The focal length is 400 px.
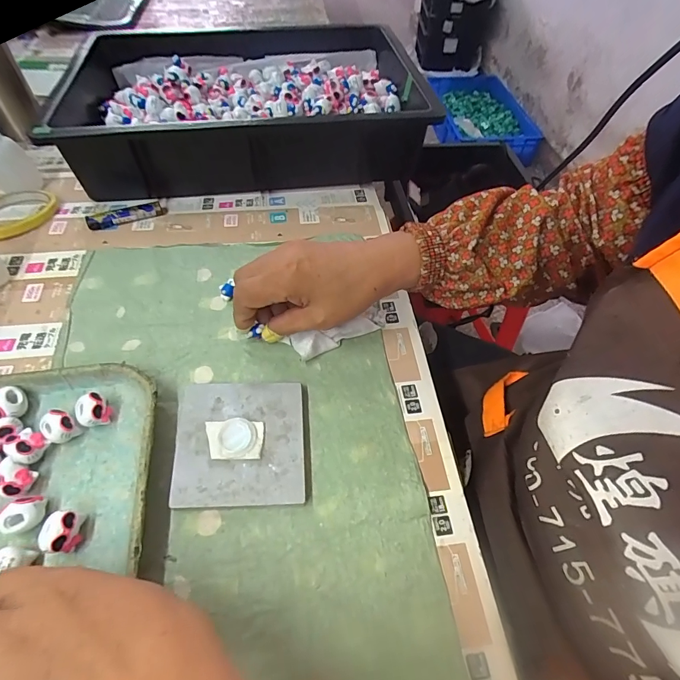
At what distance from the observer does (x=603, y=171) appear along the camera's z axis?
31.7cm

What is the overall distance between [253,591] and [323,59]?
0.684 m

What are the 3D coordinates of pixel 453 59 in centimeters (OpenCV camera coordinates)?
(55.8, -138.4, 196.6)

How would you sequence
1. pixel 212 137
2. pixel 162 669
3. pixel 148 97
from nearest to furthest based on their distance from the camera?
pixel 162 669 → pixel 212 137 → pixel 148 97

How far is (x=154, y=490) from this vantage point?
29.6 cm

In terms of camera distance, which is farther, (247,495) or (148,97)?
(148,97)

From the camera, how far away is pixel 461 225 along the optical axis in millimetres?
328

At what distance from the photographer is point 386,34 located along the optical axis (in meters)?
0.591

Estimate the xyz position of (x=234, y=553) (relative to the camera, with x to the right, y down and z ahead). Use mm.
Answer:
(-73, 148, 277)

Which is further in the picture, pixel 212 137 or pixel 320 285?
pixel 212 137

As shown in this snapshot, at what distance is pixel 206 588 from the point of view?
0.868ft

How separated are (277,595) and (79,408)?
202 mm

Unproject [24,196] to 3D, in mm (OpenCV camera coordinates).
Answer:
(-372, -169, 469)

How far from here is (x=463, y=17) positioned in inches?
72.01

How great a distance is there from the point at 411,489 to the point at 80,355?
0.306 m

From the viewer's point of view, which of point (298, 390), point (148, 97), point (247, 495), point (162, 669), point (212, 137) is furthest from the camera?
point (148, 97)

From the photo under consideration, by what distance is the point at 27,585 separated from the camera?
0.199 meters

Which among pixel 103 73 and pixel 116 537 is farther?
pixel 103 73

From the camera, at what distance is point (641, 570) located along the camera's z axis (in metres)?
0.197

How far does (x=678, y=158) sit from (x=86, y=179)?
21.30 inches

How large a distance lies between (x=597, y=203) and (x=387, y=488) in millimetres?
284

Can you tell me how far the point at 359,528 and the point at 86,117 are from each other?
0.607 metres

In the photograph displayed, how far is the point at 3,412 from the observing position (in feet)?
0.995
